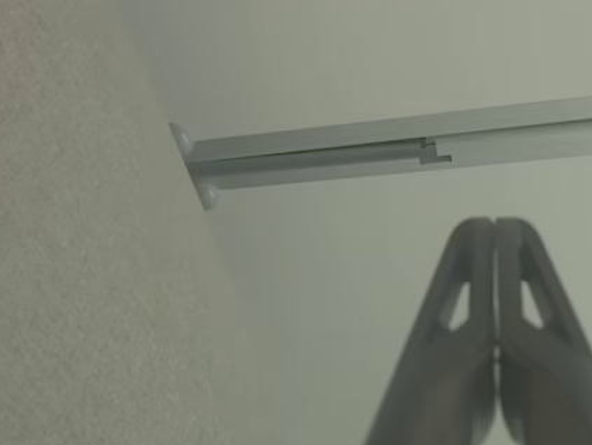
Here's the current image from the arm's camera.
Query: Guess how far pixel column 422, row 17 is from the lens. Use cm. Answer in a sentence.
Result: Pixel column 422, row 17 appears at a camera distance of 57.0 centimeters.
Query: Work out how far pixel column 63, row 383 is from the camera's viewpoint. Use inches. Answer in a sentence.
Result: Pixel column 63, row 383 has a depth from the camera of 11.0 inches.
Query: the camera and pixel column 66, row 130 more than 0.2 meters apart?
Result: Yes
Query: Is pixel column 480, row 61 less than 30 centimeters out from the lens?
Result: No
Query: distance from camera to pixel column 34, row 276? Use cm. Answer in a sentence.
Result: The depth of pixel column 34, row 276 is 26.8 centimeters.
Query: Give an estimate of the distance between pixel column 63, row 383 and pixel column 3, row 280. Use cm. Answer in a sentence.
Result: The Euclidean distance from pixel column 63, row 383 to pixel column 3, row 280 measures 4.8 centimeters.
